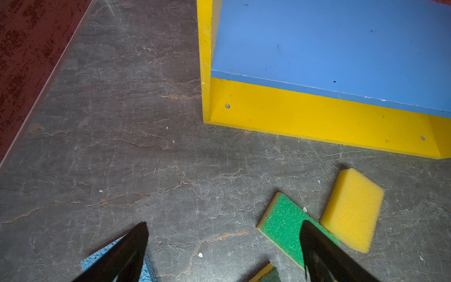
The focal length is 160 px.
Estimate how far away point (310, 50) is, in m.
0.204
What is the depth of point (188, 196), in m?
0.271
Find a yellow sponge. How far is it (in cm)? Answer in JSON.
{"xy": [351, 210], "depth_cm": 26.5}
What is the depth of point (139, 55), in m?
0.347
